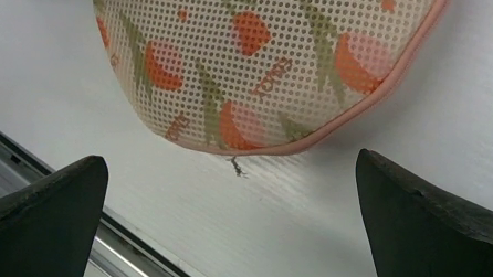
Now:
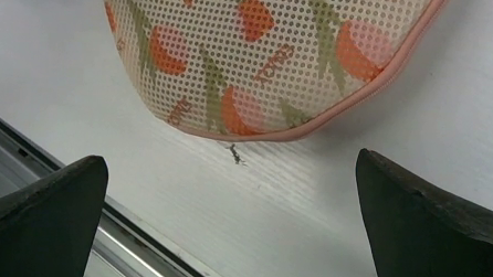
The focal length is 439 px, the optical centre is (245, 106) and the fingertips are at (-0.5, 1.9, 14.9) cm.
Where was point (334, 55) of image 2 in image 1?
[333, 68]
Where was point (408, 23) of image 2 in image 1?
[407, 35]
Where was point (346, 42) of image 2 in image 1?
[344, 55]
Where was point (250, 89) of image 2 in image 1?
[248, 104]
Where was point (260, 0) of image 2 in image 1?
[255, 13]
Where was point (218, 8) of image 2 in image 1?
[213, 22]
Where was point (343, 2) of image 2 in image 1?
[340, 14]
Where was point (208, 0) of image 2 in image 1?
[202, 14]
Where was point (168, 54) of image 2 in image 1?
[164, 69]
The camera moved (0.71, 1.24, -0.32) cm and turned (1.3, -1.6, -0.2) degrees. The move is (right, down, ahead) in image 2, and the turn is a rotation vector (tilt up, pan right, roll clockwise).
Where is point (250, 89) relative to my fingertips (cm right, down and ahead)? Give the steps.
Same point in image 1: (248, 104)
Lens distortion: small
With the camera's turn undone = (248, 104) rotated by (-1.3, 1.6, 0.2) degrees = (260, 114)
Parallax in y = 114 − 89 = 25 px
Pixels from centre = 114 − 106 = 8 px
Depth = (focal length × move down − pixels from centre × move ahead) / parallax = (439 × 1.24 − 8 × (-0.32)) / 25 = (544.36 − (-2.56)) / 25 = 546.92 / 25 = 21.9 cm
Right of the camera = (x − centre x) × depth / focal length = (250 − 245) × 21.9 / 439 = 0.2 cm
Down from the camera = (y − centre y) × depth / focal length = (89 − 106) × 21.9 / 439 = -0.8 cm
From the fingertips = (right, down, depth) − fingertips = (0.2, -0.8, 21.9) − (-0.5, 1.9, 14.9) = (0.7, -2.7, 7.0) cm
Between the fingers? no
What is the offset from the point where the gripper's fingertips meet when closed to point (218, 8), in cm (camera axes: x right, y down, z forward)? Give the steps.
Same point in image 1: (213, 22)
Lens distortion: small
With the camera's turn undone = (213, 22) rotated by (-1.3, 1.6, 0.2) degrees = (226, 32)
Parallax in y = 32 − 8 = 24 px
Pixels from centre = 32 − 106 = -74 px
Depth = (focal length × move down − pixels from centre × move ahead) / parallax = (439 × 1.24 − (-74) × (-0.32)) / 24 = (544.36 − 23.68) / 24 = 520.68 / 24 = 21.7 cm
Right of the camera = (x − centre x) × depth / focal length = (218 − 245) × 21.7 / 439 = -1.3 cm
Down from the camera = (y − centre y) × depth / focal length = (8 − 106) × 21.7 / 439 = -4.8 cm
From the fingertips = (right, down, depth) − fingertips = (-1.3, -4.8, 21.7) − (-0.5, 1.9, 14.9) = (-0.8, -6.7, 6.8) cm
Between the fingers? no
